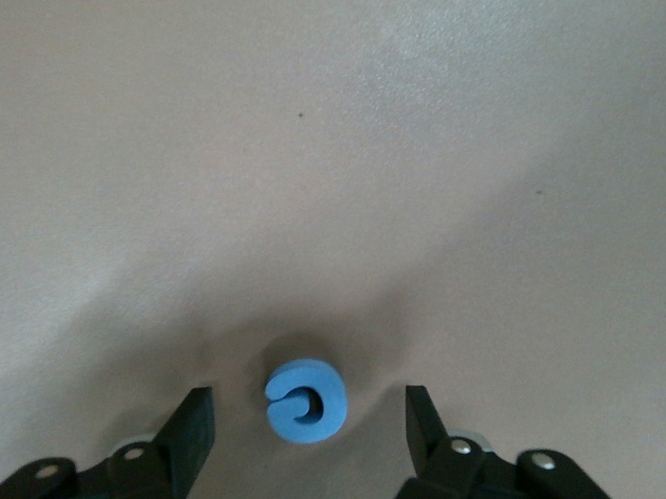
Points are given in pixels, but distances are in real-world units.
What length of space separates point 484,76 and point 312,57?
6.3 centimetres

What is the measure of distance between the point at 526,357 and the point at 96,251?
0.577ft

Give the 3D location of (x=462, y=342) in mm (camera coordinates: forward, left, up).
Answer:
(162, -52, -37)

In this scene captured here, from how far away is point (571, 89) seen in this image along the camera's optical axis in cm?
14.9

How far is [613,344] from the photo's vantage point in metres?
0.161

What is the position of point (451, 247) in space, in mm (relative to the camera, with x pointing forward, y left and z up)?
(157, -46, 1)

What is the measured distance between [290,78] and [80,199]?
0.093 meters

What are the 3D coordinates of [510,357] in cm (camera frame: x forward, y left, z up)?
(16.2, -7.1, -4.3)

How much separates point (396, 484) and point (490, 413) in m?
0.050

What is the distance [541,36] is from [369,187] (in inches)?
3.24

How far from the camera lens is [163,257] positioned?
160mm

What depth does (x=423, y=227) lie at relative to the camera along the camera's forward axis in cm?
15.6

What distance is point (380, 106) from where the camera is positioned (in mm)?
151

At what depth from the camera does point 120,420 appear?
17.0cm

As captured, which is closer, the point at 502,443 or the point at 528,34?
the point at 528,34

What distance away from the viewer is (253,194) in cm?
15.6

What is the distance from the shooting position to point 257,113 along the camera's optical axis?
15.2cm

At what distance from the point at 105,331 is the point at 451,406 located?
0.473 ft

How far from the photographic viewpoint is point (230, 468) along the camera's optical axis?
0.564 feet
